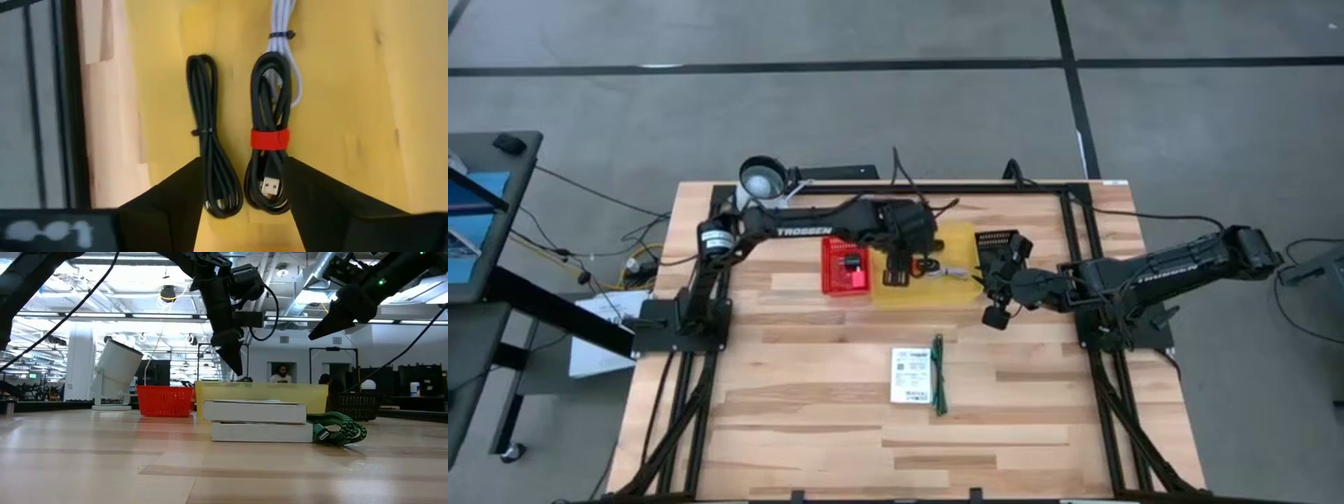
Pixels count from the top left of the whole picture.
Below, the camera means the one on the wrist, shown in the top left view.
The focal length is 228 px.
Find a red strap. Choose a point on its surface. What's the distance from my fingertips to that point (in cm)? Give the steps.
Where the fingertips would meet: at (246, 167), depth ≈ 11.0 cm
Red strap: at (269, 140), depth ≈ 15.8 cm
Ahead = object depth - fingertip depth = 15.8 - 11.0 = 4.8 cm
Right of the fingertips ≈ 2.1 cm
Down from the fingertips ≈ -1.0 cm
Straight-line distance = √(ahead² + right² + down²) = √(4.8² + 2.1² + (-1.0)²) = 5.3 cm
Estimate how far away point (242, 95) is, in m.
0.204
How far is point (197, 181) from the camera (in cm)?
8.5
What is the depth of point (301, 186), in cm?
8.5
